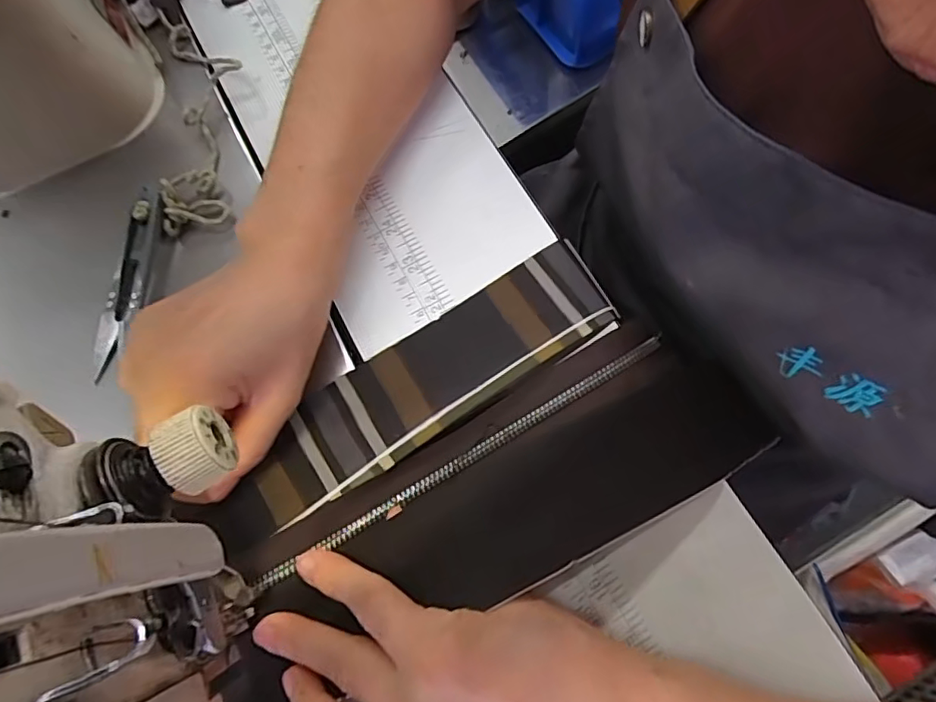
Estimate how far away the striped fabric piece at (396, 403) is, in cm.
25.9
